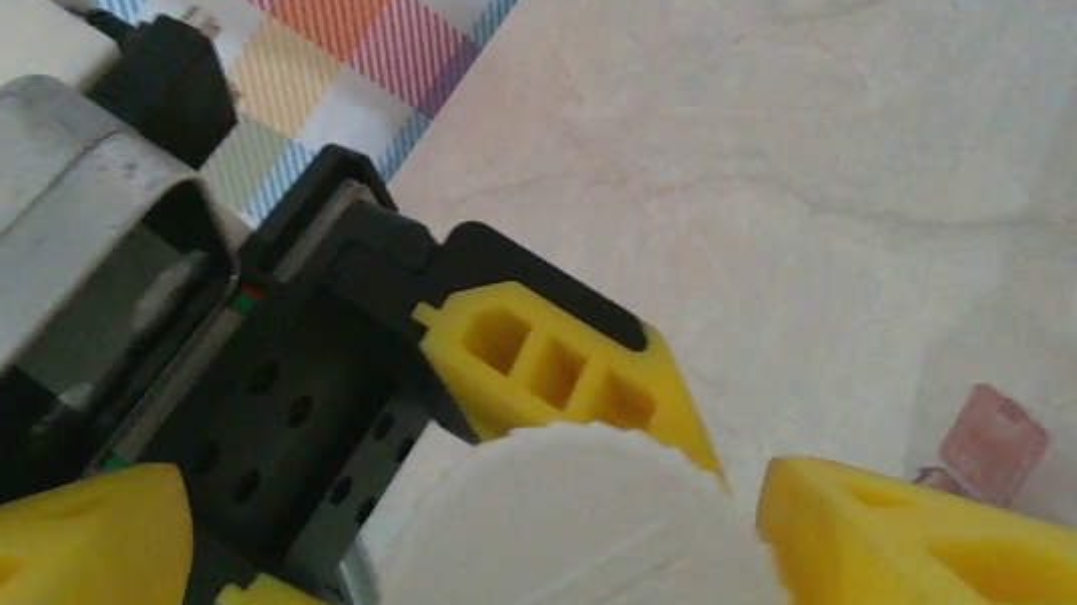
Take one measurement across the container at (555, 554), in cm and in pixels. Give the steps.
True size ≈ 3.7 cm
Edges: (394, 554), (770, 554)
Apparent size = 770 - 394 = 376 px
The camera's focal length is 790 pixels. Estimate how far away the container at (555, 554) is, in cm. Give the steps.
Depth = focal length × true size / apparent size = 790 × 3.7 / 376 = 7.8 cm
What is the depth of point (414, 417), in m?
0.175
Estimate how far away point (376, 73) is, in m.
0.750
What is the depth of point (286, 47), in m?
0.705
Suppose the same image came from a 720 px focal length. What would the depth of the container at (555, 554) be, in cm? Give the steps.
Depth = focal length × true size / apparent size = 720 × 3.7 / 376 = 7.1 cm
